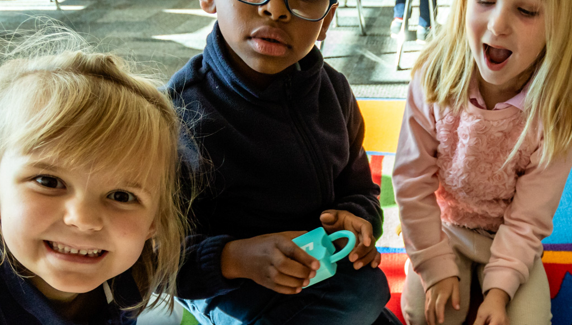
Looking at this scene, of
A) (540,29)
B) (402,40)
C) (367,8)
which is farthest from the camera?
(367,8)

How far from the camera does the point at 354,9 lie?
10.7 feet

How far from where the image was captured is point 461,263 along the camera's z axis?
3.85ft

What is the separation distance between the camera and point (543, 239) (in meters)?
1.28

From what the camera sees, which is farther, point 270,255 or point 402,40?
point 402,40

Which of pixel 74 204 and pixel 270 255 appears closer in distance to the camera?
pixel 74 204

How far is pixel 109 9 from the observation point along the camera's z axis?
3.43 m

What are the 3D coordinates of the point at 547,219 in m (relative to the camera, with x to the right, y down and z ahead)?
(0.51, 0.11, 1.05)

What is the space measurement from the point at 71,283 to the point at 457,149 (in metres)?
0.73

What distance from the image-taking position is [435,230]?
110cm

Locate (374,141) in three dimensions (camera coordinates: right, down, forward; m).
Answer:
(0.28, -0.07, 1.81)

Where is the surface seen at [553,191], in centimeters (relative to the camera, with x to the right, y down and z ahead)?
(51, 6, 103)

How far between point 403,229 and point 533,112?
1.11 feet

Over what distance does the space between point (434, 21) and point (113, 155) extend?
5.85 ft

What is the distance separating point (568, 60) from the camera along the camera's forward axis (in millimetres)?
956

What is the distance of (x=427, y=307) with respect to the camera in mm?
1052

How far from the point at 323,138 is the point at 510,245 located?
42 centimetres

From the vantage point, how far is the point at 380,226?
3.46ft

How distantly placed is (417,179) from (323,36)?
342 mm

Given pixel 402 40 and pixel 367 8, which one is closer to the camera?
pixel 402 40

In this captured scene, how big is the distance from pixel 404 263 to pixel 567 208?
49 cm

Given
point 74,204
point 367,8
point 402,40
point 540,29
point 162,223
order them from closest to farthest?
1. point 74,204
2. point 162,223
3. point 540,29
4. point 402,40
5. point 367,8

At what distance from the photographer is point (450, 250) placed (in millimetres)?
1086
